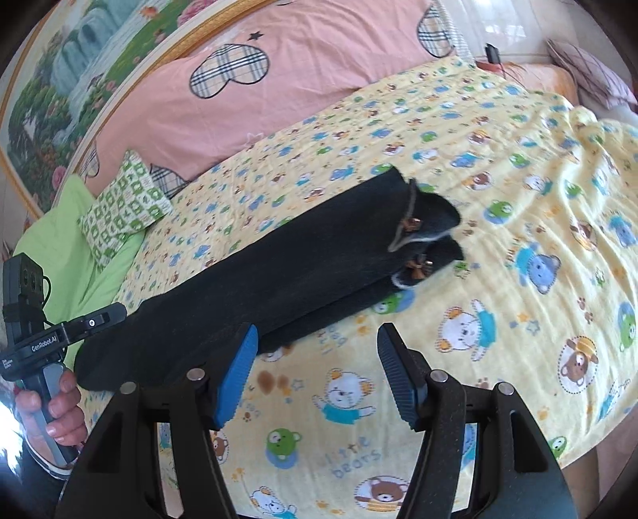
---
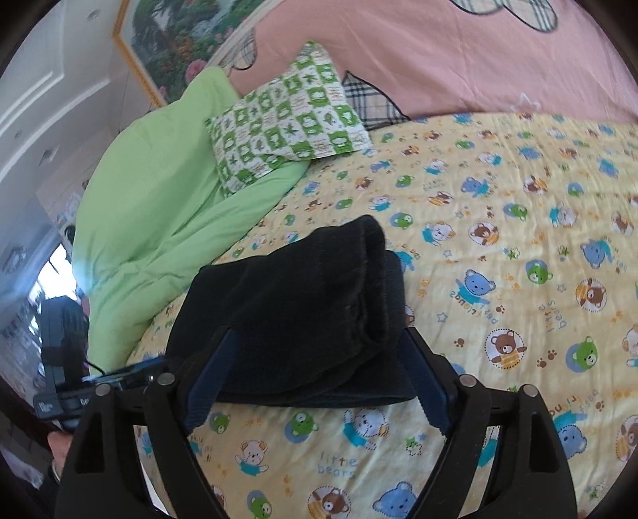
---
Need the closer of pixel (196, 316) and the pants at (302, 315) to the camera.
The pants at (302, 315)
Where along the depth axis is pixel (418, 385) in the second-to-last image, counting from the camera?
68 mm
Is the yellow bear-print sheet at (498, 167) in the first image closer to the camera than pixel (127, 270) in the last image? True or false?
True
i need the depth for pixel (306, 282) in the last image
154 mm
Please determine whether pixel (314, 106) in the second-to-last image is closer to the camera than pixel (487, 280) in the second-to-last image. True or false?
False
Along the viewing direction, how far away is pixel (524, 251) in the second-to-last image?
113 mm
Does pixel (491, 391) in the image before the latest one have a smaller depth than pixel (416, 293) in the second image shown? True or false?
True
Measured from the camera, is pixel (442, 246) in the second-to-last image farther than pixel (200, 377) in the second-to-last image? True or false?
True
